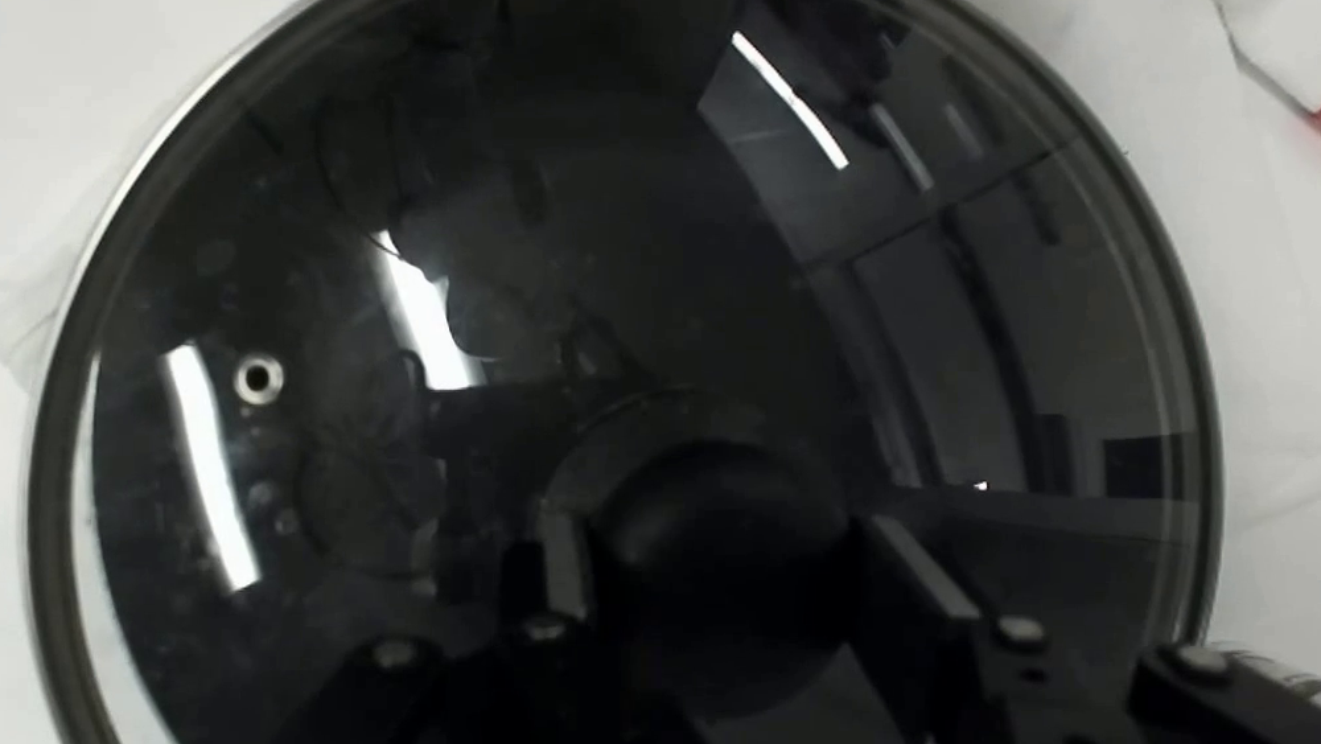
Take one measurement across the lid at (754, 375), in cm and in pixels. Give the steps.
True size ~ 24.8 cm
Opposite edges: (35, 453), (1196, 328)
Size in pixels = sqrt((1196 - 35)**2 + (453 - 328)**2) = 1168 px
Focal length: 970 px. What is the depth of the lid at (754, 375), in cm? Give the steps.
Depth = focal length * true size / size in pixels = 970 * 24.8 / 1168 = 20.6 cm
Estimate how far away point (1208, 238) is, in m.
0.325
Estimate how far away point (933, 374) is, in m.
0.220
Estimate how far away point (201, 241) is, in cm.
19.8
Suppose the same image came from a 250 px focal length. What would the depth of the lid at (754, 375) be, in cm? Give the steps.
Depth = focal length * true size / size in pixels = 250 * 24.8 / 1168 = 5.3 cm
